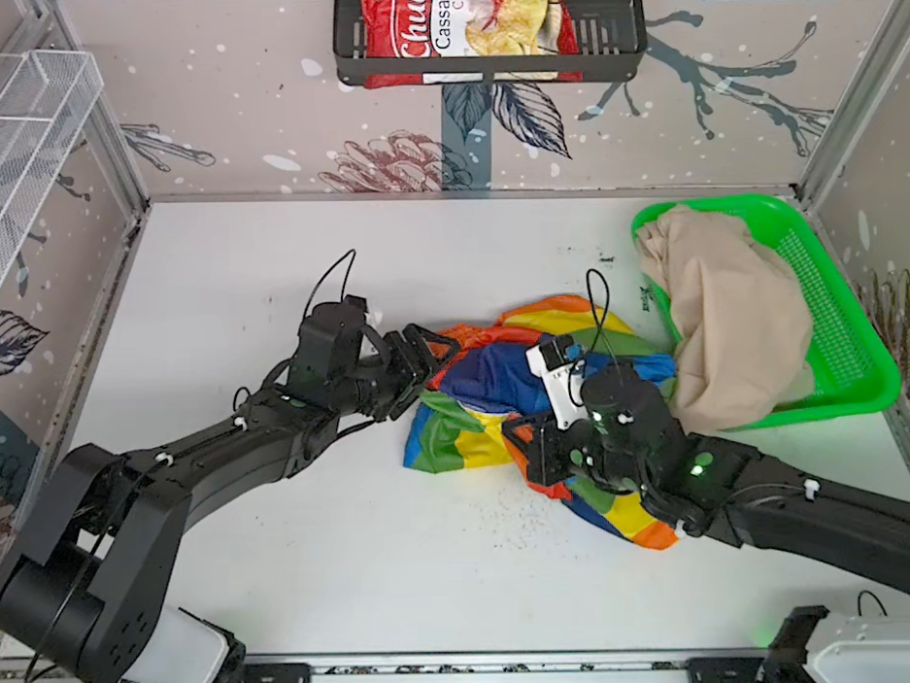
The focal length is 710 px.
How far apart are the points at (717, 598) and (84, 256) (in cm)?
107.5
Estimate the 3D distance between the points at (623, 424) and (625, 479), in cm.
8.3
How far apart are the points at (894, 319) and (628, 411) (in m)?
0.687
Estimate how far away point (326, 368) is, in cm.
69.7
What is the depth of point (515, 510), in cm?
88.3
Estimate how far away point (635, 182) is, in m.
1.289
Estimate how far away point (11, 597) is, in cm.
44.5
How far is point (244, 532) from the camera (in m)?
0.861
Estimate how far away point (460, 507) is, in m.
0.888
